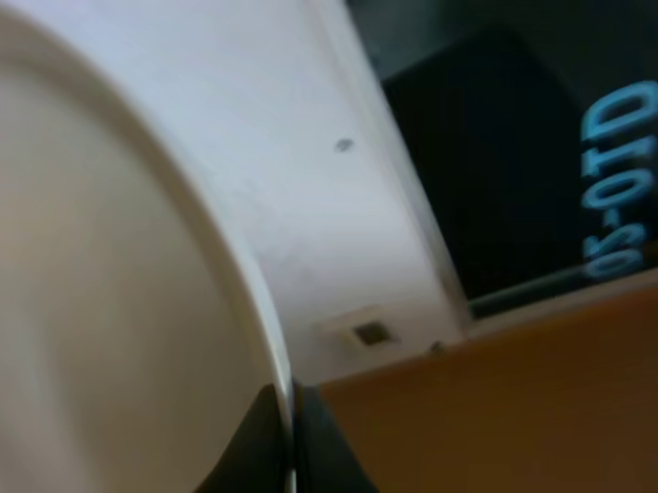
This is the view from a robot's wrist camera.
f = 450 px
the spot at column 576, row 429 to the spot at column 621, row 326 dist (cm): 18.7
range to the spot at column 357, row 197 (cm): 59.4
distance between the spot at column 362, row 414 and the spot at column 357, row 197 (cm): 43.5
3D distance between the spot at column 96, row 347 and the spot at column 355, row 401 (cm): 76.7
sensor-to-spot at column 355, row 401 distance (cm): 83.9
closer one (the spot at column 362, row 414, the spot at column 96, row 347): spot at column 96, row 347
